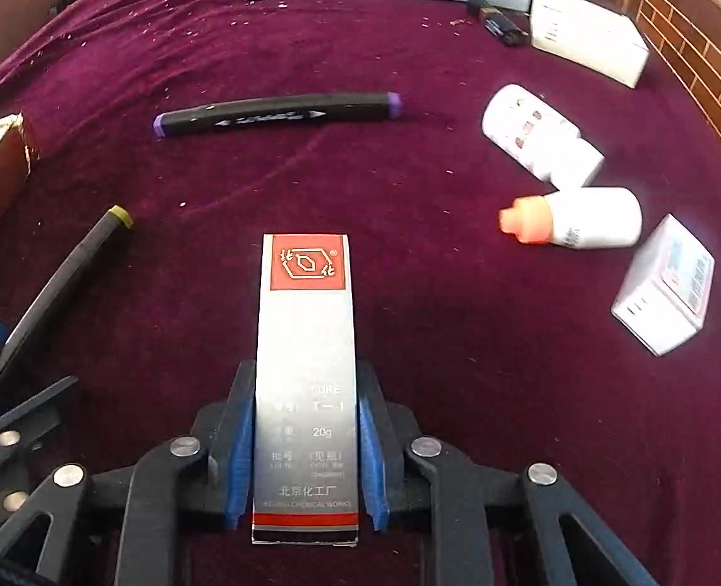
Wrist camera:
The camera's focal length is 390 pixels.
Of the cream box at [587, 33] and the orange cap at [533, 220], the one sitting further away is the cream box.
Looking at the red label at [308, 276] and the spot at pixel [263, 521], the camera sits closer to the spot at pixel [263, 521].
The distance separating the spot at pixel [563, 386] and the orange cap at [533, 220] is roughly 7 cm.
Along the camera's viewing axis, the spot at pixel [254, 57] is 25 cm out.
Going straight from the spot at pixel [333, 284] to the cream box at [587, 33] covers 30 cm.
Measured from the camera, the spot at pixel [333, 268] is 12 cm away.
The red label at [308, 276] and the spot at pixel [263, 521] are 7 cm apart.
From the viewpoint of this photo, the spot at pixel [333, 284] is 12 cm away.
